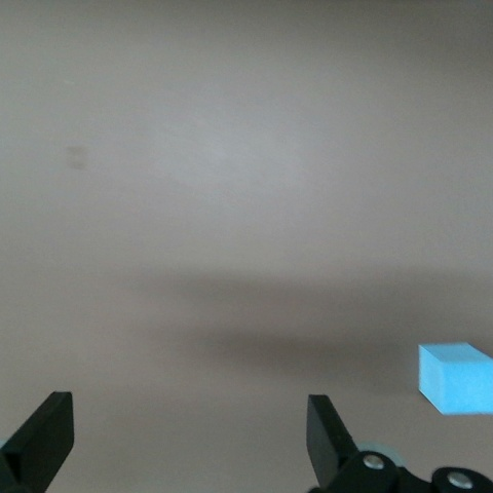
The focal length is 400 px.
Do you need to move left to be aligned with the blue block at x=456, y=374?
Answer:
no
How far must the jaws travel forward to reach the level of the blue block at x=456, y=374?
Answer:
11.8 inches
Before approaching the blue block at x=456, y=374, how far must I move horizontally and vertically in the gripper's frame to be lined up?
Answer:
right: 11.7 inches, down: 4.4 inches
